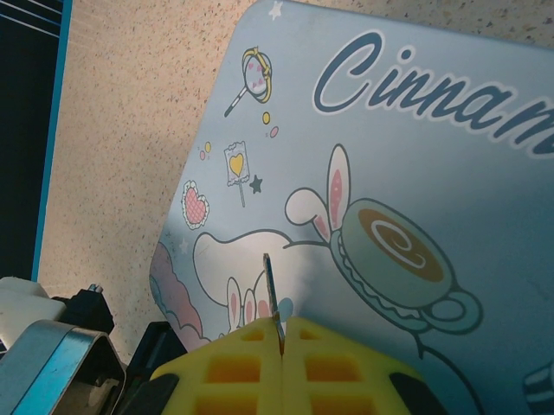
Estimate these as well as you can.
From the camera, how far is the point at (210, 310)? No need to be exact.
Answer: 12cm
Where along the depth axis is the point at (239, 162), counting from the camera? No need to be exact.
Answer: 12cm
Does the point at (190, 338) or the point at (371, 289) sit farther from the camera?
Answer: the point at (190, 338)
